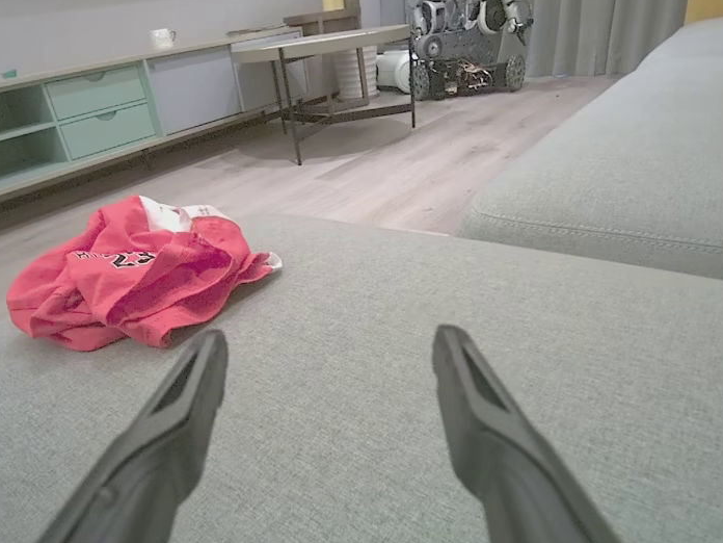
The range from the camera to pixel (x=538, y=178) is 24.7 in.
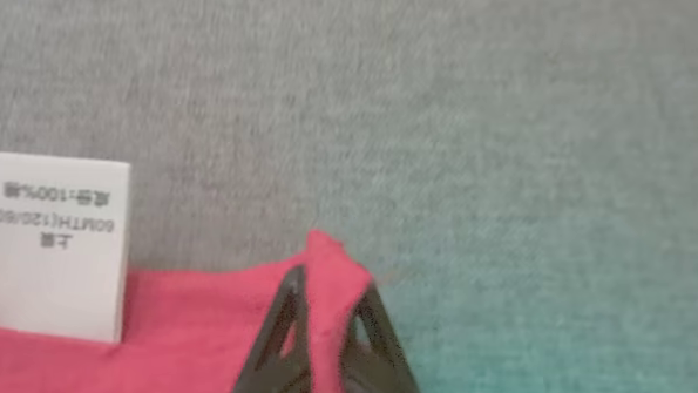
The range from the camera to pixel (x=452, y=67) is 5.4 in.
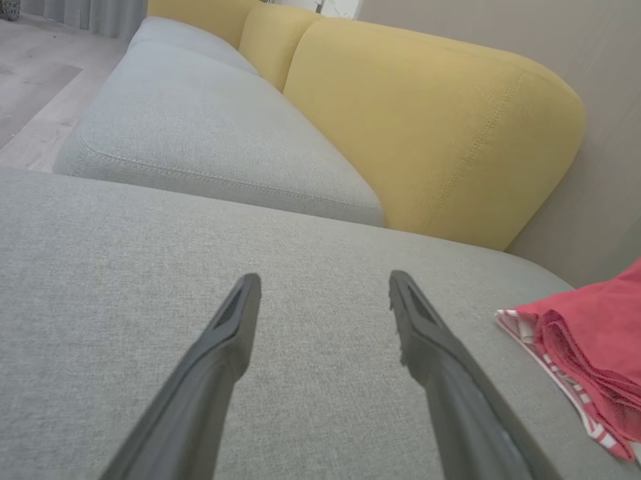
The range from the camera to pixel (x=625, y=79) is 25.1 in.
